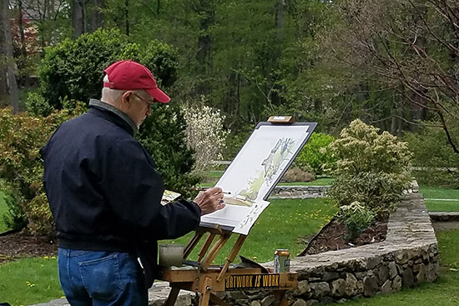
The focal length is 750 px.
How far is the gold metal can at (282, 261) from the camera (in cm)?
524.6
